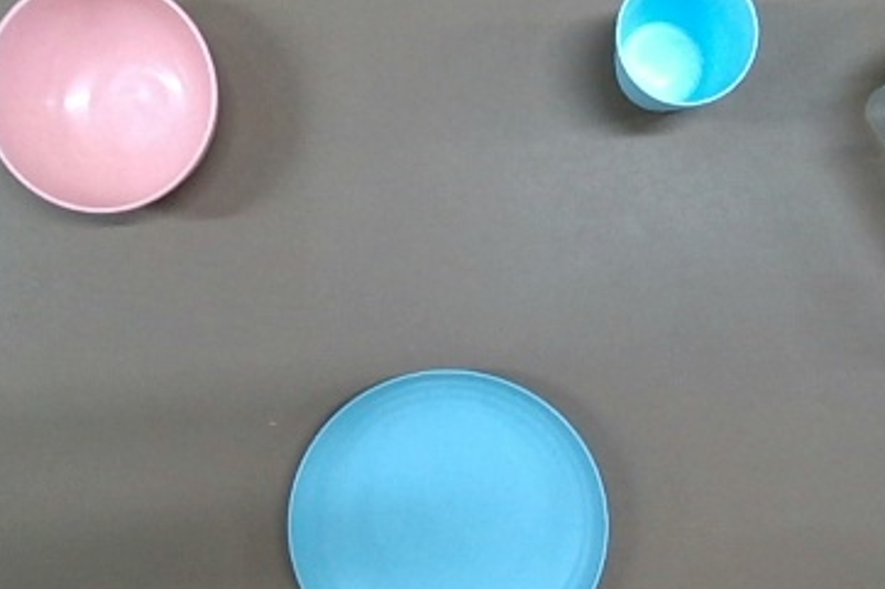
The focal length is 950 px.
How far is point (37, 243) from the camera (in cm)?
59.7
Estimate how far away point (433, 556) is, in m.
0.609
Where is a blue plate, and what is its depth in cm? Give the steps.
Position in the image: (446, 526)
Edges: (287, 526), (609, 526)
Apparent size = 609 − 287 = 322 px
Physical size ≈ 20.5 cm
Distance = focal length × physical size / apparent size = 950 × 20.5 / 322 = 60.5 cm
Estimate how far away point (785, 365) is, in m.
0.603
